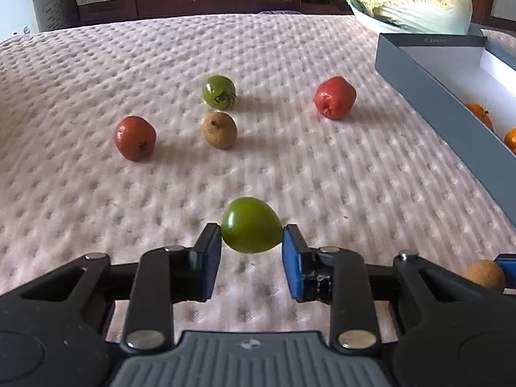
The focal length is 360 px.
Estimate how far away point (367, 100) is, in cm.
32.4
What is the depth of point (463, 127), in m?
0.24
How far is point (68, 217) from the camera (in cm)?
20.9
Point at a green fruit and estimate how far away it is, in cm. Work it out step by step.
Position in the image: (251, 228)
Edges: (252, 197), (252, 253)
Span in the image = 253 - 197 = 56 px
Physical span ≈ 2.5 cm
Depth = focal length · physical span / span in the image = 360 · 2.5 / 56 = 16.1 cm
